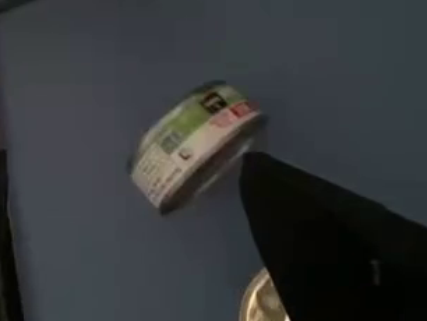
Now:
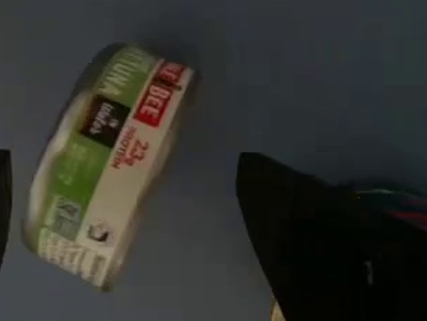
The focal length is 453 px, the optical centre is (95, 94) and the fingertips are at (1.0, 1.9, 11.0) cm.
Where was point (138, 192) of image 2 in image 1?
[217, 141]
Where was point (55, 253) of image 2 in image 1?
[151, 162]
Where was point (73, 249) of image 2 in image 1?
[165, 160]
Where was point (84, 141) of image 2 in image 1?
[200, 107]
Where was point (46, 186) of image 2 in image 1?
[170, 120]
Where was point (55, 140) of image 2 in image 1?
[185, 101]
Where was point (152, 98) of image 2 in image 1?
[242, 107]
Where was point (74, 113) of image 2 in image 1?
[198, 95]
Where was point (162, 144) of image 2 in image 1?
[238, 127]
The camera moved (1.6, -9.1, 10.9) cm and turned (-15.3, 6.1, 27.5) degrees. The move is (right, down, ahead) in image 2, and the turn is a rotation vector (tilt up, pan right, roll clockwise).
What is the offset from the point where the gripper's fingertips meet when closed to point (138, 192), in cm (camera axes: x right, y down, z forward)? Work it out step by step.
Match in image 1: (217, 141)
Lens distortion: small
With the camera's turn undone = (217, 141) rotated by (15.3, -6.1, -27.5) degrees = (149, -27)
Shift in y = -27 - 192 = -219 px
Pixels from centre = -27 - 94 = -121 px
Depth = (focal length * move down - pixels from centre * move ahead) / shift = (453 * (-9.1) - (-121) * 10.9) / (-219) = (-4122.3 - (-1318.9)) / (-219) = -2803.4 / (-219) = 12.8 cm
Right of the camera = (x - centre x) * depth / focal length = (138 - 95) * 12.8 / 453 = 1.2 cm
Down from the camera = (y - centre y) * depth / focal length = (192 - 94) * 12.8 / 453 = 2.8 cm
Offset = (right, down, depth) - fingertips = (1.2, 2.8, 12.8) - (1.0, 1.9, 11.0) = (0.2, 0.9, 1.8) cm
Between the fingers? maybe
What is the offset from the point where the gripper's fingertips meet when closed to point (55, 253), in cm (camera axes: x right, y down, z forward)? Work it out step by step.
Match in image 1: (151, 162)
Lens distortion: small
With the camera's turn undone = (151, 162) rotated by (15.3, -6.1, -27.5) degrees = (100, 23)
Shift in y = 23 - 253 = -230 px
Pixels from centre = 23 - 94 = -71 px
Depth = (focal length * move down - pixels from centre * move ahead) / shift = (453 * (-9.1) - (-71) * 10.9) / (-230) = (-4122.3 - (-773.9)) / (-230) = -3348.4 / (-230) = 14.6 cm
Right of the camera = (x - centre x) * depth / focal length = (55 - 95) * 14.6 / 453 = -1.3 cm
Down from the camera = (y - centre y) * depth / focal length = (253 - 94) * 14.6 / 453 = 5.1 cm
Offset = (right, down, depth) - fingertips = (-1.3, 5.1, 14.6) - (1.0, 1.9, 11.0) = (-2.3, 3.2, 3.6) cm
Between the fingers? no
